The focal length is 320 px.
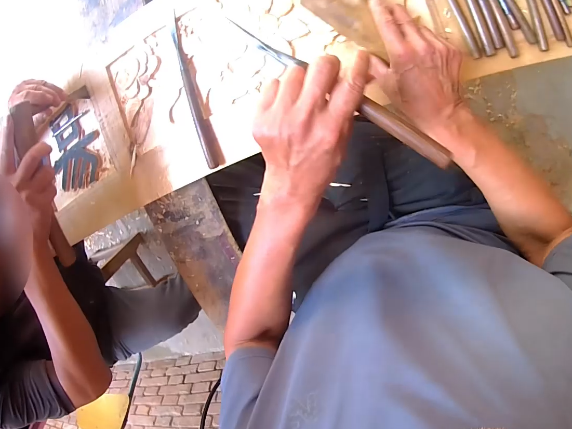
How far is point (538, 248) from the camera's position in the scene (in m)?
0.31

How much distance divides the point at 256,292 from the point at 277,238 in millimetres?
78

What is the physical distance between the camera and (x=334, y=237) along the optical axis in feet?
1.71

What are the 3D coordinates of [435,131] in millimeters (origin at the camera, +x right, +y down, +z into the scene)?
(163, -93, 317)

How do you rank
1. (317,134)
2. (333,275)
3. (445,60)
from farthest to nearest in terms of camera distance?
(333,275) > (445,60) > (317,134)

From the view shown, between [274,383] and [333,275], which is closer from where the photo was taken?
[274,383]

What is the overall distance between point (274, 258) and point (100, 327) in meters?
0.75

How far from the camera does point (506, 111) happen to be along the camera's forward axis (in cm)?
89.3

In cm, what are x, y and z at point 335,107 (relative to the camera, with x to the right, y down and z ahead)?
(3.7, -8.5, 24.3)

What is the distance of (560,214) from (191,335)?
5.331ft

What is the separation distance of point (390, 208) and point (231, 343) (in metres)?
0.29

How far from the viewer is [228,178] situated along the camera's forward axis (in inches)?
22.12

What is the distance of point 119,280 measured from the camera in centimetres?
145.4

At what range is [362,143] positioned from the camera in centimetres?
44.0

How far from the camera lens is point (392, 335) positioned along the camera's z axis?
0.777 ft

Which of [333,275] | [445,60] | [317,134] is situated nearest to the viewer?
[317,134]

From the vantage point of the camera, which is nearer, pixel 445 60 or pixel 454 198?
pixel 445 60

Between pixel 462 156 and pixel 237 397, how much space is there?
0.37 meters

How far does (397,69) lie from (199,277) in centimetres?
50.8

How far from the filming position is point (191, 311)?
30.77 inches

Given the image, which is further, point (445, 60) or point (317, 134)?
point (445, 60)

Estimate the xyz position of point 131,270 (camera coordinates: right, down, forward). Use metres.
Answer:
(-0.771, 0.268, 1.418)

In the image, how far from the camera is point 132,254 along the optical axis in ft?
3.80
